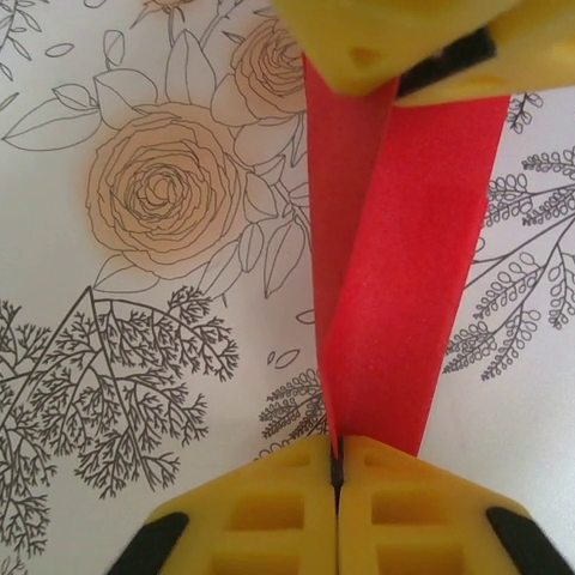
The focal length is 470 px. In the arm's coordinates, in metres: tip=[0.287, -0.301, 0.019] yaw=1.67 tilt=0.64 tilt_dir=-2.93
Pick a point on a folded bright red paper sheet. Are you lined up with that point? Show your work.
Folded bright red paper sheet: pixel (391, 262)
Where the gripper would land if lowered straight down: (339, 455)
Offset right in the picture ≈ 0.012 m
Offset up in the picture ≈ 0.040 m
Picture right, in the arm's axes = (cos(yaw), sin(yaw)) = (cos(1.67), sin(1.67)) = (-0.099, 0.995)
Picture up, in the arm's axes = (-sin(yaw), cos(yaw)) = (-0.995, -0.099)
Move = offset right × picture right + offset up × picture up = 0.012 × (-0.099, 0.995) + 0.040 × (-0.995, -0.099) = (-0.041, 0.008) m
New position = tip + move = (0.287, -0.301) + (-0.041, 0.008) = (0.246, -0.293) m
Length of the move = √((-0.041)² + 0.008²) = 0.042 m
Lined up (within 0.02 m)? 0.042 ≥ 0.02, so no
